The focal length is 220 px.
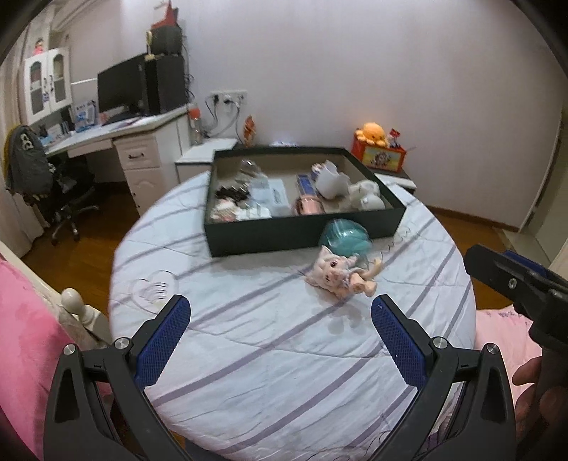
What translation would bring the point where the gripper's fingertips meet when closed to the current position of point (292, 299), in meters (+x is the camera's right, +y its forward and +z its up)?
(0.015, 0.093, -0.035)

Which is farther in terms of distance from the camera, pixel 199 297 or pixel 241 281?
pixel 241 281

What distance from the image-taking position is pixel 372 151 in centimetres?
115.9

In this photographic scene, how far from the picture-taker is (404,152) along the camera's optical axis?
44.25 inches

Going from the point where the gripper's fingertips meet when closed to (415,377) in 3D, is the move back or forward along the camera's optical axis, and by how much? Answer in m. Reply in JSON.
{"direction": "back", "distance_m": 0.074}

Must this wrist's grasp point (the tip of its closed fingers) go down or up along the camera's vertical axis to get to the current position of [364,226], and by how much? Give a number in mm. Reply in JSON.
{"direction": "up", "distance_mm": 45}

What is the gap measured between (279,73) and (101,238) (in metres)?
1.65

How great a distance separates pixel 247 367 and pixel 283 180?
0.33 m

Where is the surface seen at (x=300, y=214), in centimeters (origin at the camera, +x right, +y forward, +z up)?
(2.9, 28.3, 2.5)

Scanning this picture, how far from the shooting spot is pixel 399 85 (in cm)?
101.5

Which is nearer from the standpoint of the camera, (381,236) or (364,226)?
(364,226)

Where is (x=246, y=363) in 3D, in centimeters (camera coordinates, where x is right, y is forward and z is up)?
(-2.9, 16.8, -11.6)

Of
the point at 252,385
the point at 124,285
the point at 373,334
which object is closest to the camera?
the point at 252,385

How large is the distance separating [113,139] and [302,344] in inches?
51.75

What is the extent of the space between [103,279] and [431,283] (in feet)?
4.80

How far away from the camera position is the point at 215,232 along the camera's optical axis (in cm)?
23.9

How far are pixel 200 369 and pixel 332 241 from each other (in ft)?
0.64

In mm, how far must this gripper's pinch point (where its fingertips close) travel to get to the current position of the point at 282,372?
93

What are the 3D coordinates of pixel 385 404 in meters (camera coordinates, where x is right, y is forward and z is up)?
(0.095, 0.132, -0.153)

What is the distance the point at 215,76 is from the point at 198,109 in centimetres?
26.0

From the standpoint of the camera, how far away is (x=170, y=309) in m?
0.09

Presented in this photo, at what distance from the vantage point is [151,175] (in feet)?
3.37

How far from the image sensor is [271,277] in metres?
0.24

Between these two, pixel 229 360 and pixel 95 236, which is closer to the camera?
pixel 229 360

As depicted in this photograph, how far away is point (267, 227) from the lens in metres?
0.25

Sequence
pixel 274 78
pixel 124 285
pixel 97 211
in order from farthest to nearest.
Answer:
pixel 97 211
pixel 274 78
pixel 124 285

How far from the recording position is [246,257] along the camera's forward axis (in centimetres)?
26.4
